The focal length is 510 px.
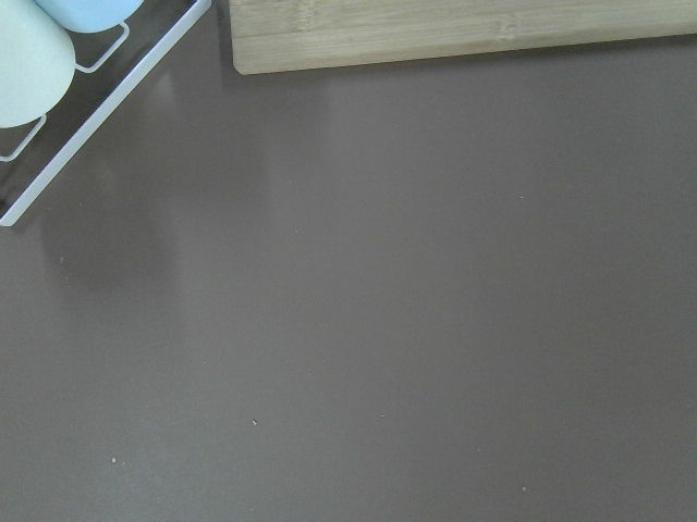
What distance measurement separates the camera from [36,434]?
37.9 centimetres

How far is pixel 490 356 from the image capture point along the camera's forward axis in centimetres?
35.7

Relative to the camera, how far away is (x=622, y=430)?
352mm

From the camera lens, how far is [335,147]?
360 mm

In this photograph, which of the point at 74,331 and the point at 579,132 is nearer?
the point at 579,132

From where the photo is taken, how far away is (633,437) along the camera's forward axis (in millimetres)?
352

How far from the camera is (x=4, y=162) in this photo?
369 millimetres

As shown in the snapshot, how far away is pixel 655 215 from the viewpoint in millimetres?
348

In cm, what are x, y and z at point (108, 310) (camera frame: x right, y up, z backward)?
(-17.7, -3.4, -37.3)

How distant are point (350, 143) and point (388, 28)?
7.9cm

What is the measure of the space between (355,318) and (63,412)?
0.230 meters

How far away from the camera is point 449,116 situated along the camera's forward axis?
355mm

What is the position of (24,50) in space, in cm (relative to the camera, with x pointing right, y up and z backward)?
(-17.1, 11.3, -26.5)

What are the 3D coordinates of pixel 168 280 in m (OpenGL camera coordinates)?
(-0.132, -0.012, -0.370)

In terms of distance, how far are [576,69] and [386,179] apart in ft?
0.496

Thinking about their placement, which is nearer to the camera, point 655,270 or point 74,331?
point 655,270

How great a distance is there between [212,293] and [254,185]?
0.274ft

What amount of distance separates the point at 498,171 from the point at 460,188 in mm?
29

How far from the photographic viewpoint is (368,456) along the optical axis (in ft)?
1.194

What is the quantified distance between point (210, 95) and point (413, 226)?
17.4 centimetres
